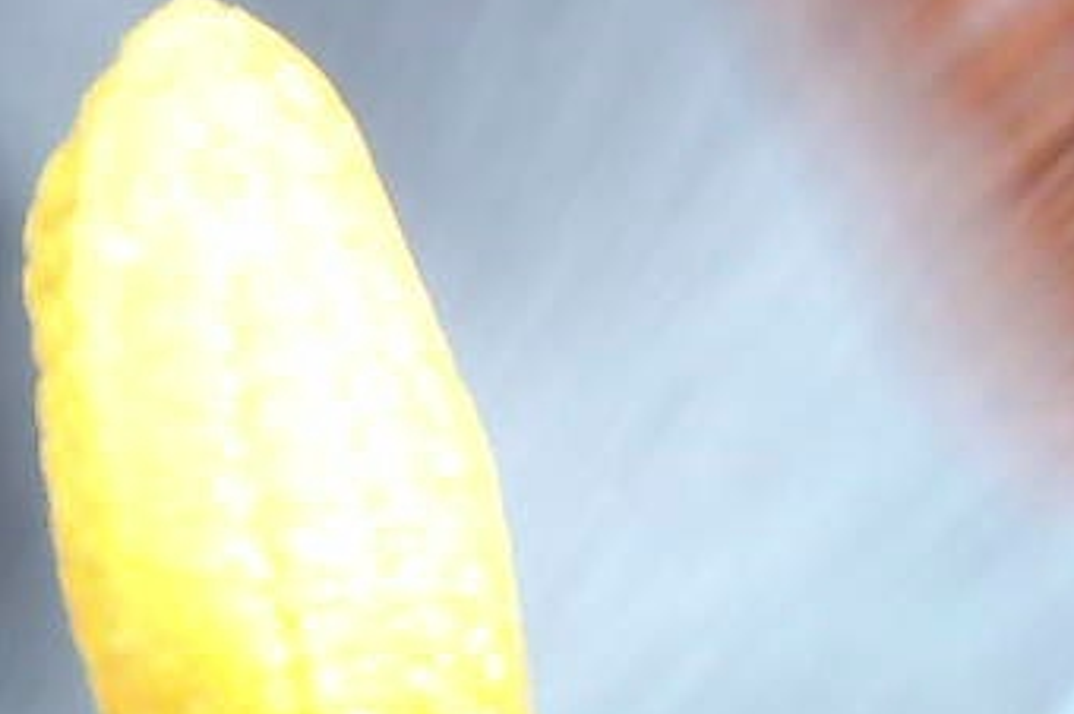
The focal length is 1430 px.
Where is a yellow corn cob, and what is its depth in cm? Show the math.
Location: (279, 535)
Edge pixels: (95, 689), (516, 621)
Size in pixels = √((516 − 95)² + (689 − 621)²) = 426 px
Real size ≈ 3.4 cm
Distance from the camera = focal length × real size ÷ size in pixels = 1430 × 3.4 ÷ 426 = 11.4 cm
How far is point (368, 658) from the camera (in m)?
0.11
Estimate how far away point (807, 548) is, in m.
0.35
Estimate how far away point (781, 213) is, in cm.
36.2
